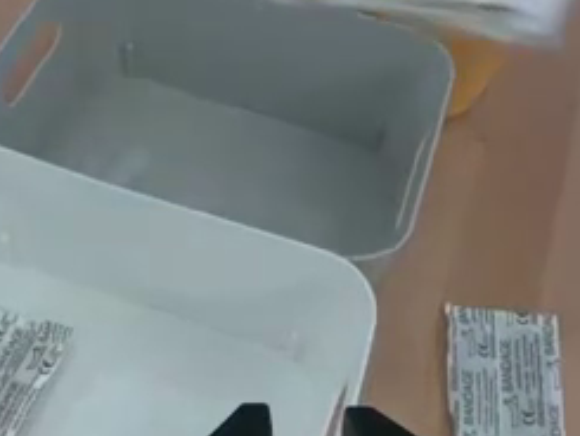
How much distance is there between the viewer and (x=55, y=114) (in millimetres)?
398

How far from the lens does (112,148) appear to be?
0.414 meters

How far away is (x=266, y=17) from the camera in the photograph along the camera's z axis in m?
0.389

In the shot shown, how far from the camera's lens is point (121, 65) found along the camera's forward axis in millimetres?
429

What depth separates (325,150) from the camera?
1.413 feet

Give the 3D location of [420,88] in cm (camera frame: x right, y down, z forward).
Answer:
(6.2, -6.1, 38.4)

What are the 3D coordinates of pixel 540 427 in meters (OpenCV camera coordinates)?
(0.116, 0.097, 0.355)

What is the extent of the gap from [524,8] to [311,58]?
163 mm

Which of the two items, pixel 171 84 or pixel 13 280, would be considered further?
pixel 171 84

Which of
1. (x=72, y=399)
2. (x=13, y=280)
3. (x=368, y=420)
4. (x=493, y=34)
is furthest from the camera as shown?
(x=13, y=280)

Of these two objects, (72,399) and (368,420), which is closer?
(368,420)

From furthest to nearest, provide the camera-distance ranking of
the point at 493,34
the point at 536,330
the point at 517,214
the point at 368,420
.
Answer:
the point at 517,214, the point at 536,330, the point at 493,34, the point at 368,420

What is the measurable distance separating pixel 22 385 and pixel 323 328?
0.441 feet

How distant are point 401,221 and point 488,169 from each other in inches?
5.66

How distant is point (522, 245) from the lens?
16.48 inches

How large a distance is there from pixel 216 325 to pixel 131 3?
173 mm

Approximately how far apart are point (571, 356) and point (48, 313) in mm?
254

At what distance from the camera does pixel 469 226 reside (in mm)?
421

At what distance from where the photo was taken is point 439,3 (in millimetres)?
257

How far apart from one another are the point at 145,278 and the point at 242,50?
0.457 feet

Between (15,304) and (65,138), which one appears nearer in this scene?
(15,304)

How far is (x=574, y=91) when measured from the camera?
0.494 meters

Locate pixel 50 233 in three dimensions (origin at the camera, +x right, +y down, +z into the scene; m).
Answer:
(-0.106, 0.007, 0.334)
